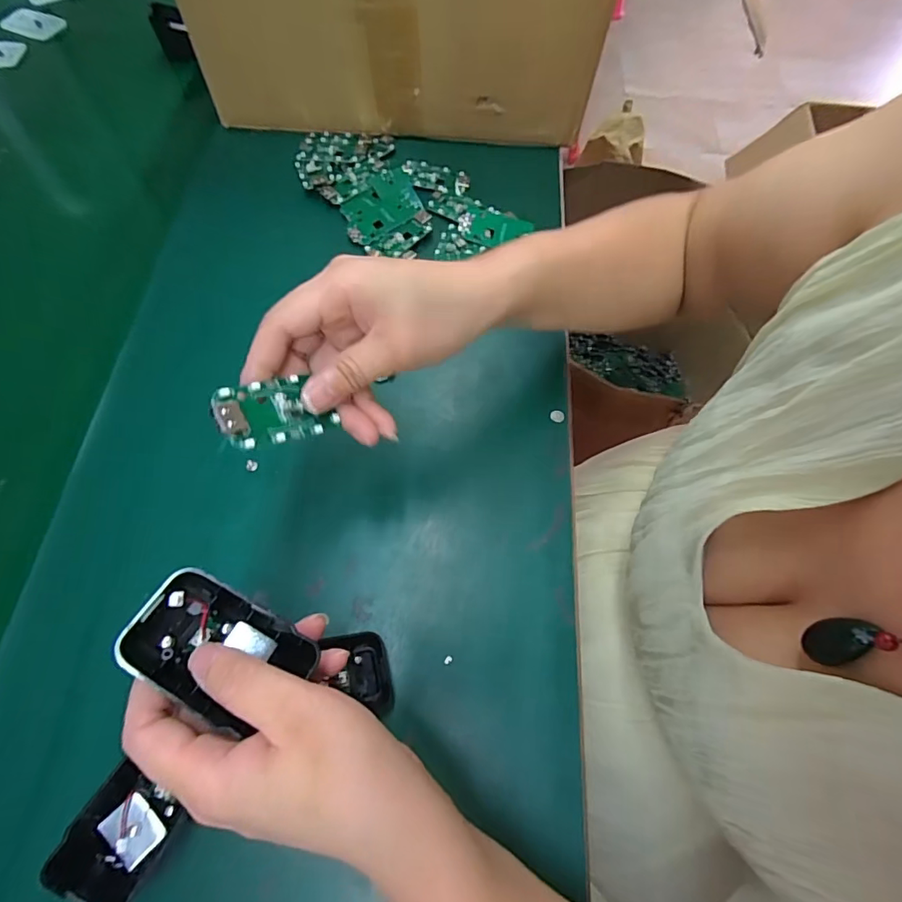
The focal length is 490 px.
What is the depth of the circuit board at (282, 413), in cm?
22.9
